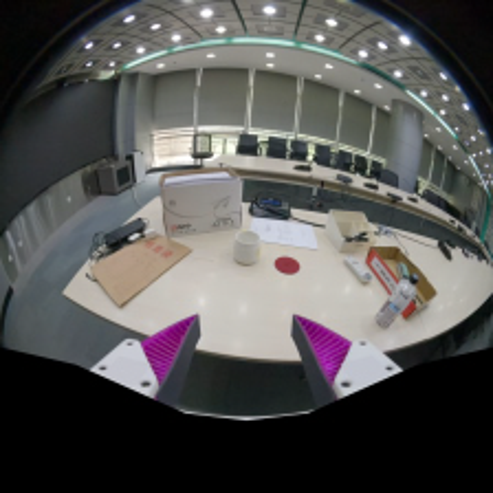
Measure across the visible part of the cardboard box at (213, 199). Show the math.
Actual span ≈ 29.8 cm
Opposite edges: (164, 206), (241, 196)
Span in pixels = √((241 - 164)² + (206 - 196)²) = 78 px
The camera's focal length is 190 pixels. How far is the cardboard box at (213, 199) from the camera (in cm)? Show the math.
Depth = focal length × actual span / span in pixels = 190 × 29.8 / 78 = 72.6 cm
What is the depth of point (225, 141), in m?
4.405
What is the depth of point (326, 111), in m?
4.166
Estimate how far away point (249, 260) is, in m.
0.629
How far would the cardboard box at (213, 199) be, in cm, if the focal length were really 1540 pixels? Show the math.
Depth = focal length × actual span / span in pixels = 1540 × 29.8 / 78 = 588.4 cm
